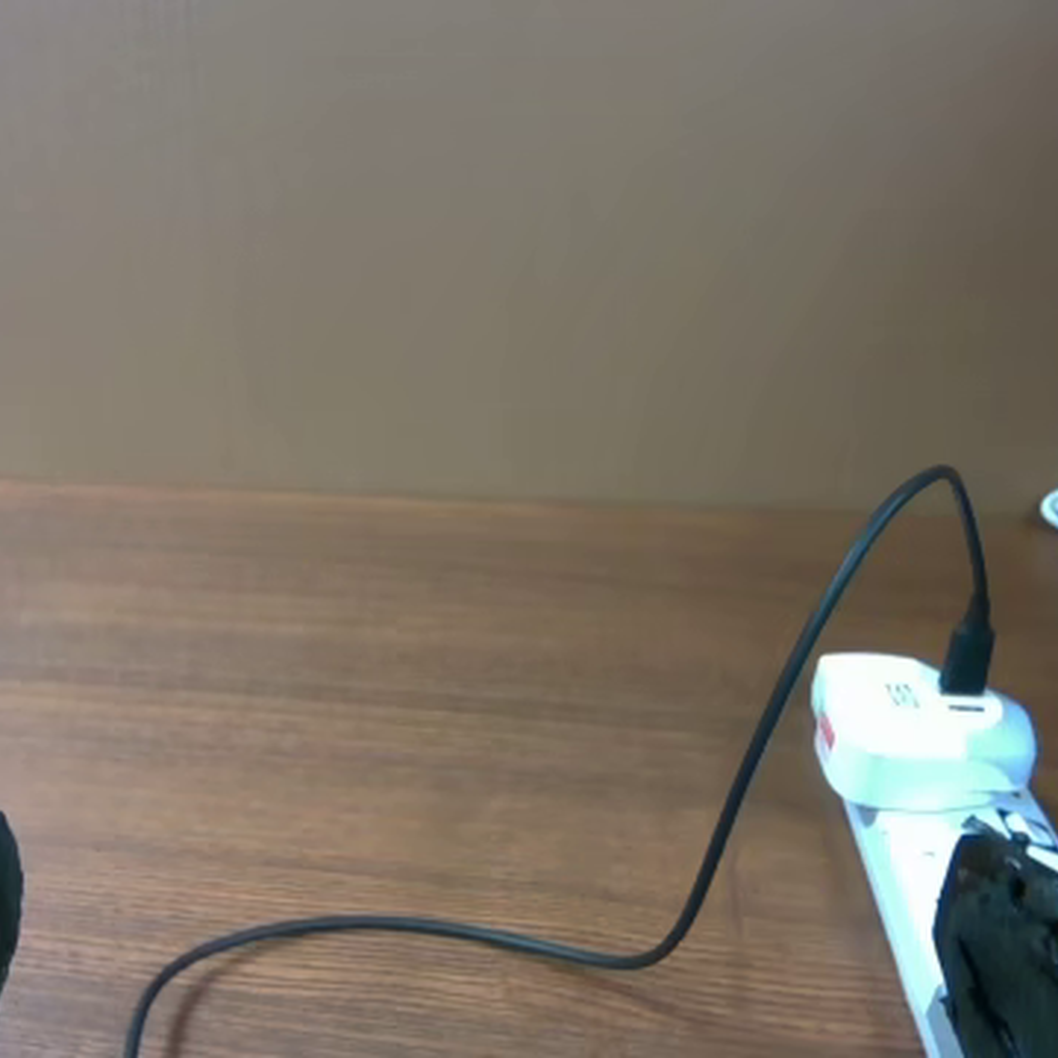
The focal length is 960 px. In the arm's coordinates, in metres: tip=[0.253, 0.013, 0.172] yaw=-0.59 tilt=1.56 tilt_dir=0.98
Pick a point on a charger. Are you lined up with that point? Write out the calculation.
Charger: pixel (921, 739)
Spot straight below the gripper: below the picture
Offset right in the picture: about 0.152 m
Offset up in the picture: about 0.196 m
Picture right, in the arm's axes = (cos(yaw), sin(yaw)) = (cos(-0.59), sin(-0.59)) = (0.831, -0.556)
Picture up, in the arm's axes = (-sin(yaw), cos(yaw)) = (0.556, 0.831)
Move = offset right * picture right + offset up * picture up = 0.152 * (0.831, -0.556) + 0.196 * (0.556, 0.831) = (0.235, 0.078) m
New position = tip + move = (0.253, 0.013) + (0.235, 0.078) = (0.488, 0.091) m
Distance to move = sqrt(0.235^2 + 0.078^2) = 0.248 m
Lined up (within 0.02 m)? 0.248 >= 0.02, so no
